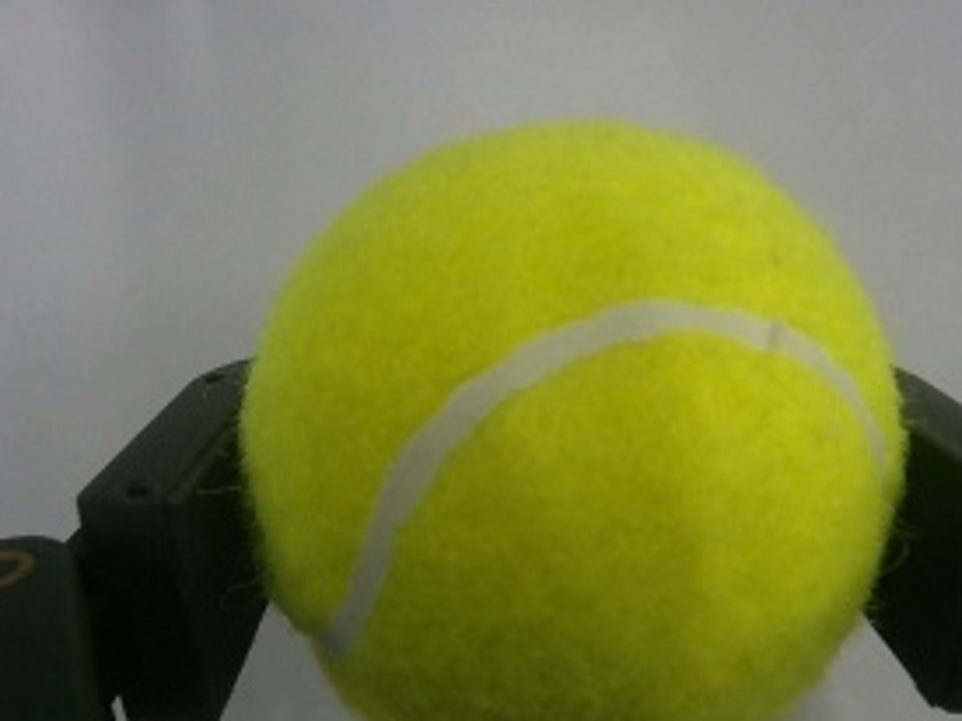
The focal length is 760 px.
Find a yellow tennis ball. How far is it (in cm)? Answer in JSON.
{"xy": [571, 446], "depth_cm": 6.0}
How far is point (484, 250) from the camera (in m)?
0.06
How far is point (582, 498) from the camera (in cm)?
6.0
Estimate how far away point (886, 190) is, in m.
0.13
